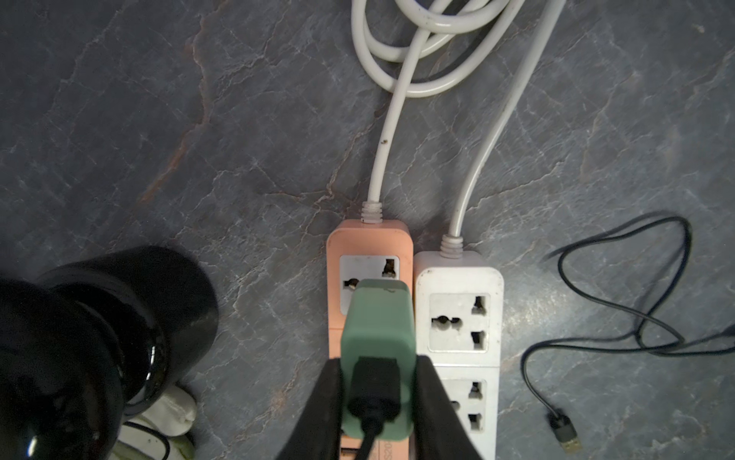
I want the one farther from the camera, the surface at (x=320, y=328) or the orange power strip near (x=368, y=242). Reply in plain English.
Looks like the surface at (x=320, y=328).
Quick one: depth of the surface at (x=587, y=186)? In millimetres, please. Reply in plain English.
Around 159mm.
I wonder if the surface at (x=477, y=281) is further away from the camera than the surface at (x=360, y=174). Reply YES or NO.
NO
